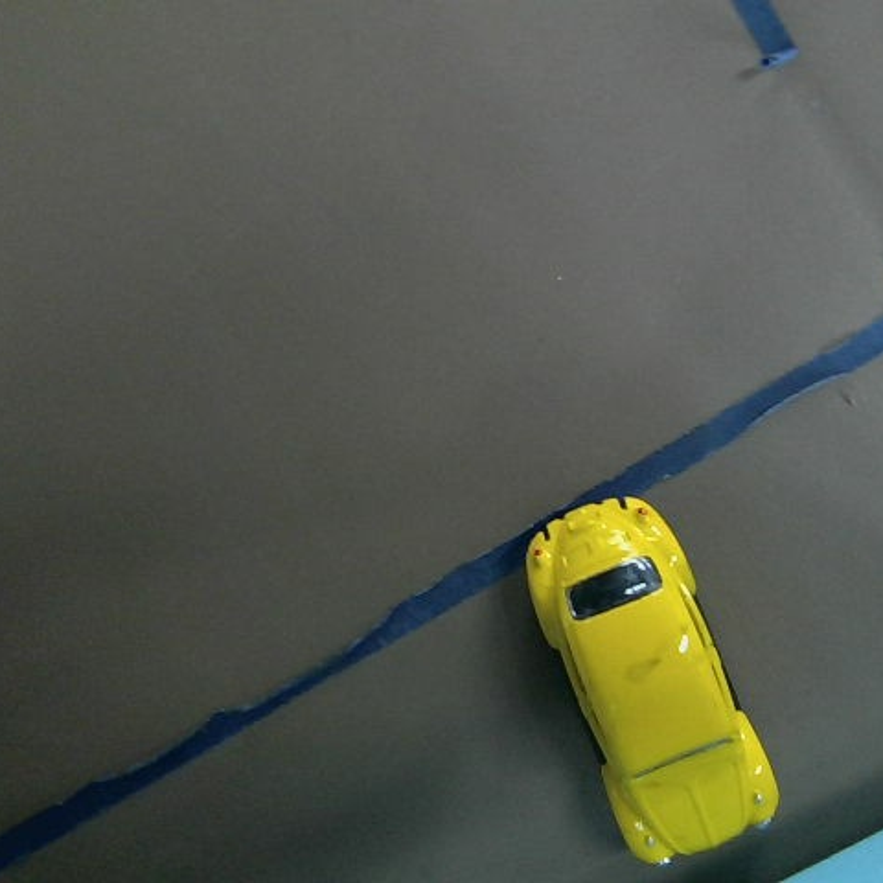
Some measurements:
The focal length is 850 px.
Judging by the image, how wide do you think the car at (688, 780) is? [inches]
1.6 in
